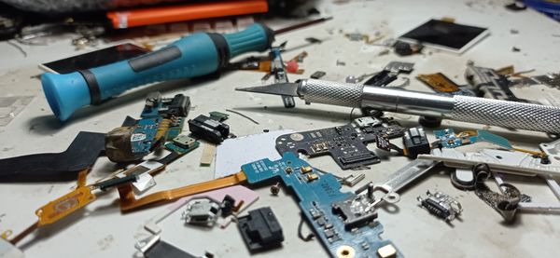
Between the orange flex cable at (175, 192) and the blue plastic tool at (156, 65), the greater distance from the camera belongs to the blue plastic tool.
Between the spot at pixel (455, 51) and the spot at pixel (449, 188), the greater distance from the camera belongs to the spot at pixel (455, 51).
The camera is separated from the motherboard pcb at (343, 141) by 24.4cm.
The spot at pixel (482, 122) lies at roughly 24.9cm from the camera.
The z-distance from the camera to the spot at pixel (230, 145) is 24.4cm.
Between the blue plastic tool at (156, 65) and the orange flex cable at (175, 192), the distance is 7.7cm.
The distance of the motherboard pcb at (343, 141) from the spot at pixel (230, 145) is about 4.5cm.
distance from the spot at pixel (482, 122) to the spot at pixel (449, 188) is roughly 4.1cm
